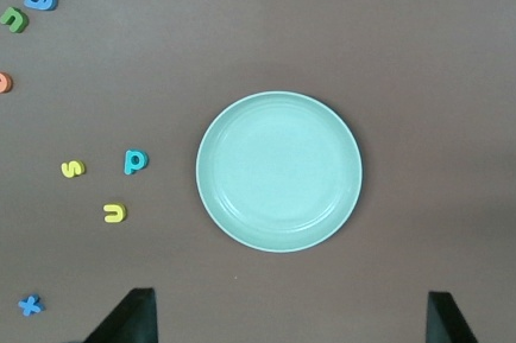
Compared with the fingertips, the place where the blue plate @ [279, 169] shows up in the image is higher.
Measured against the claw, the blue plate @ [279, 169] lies left.
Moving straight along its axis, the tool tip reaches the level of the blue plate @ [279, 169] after 406 mm.
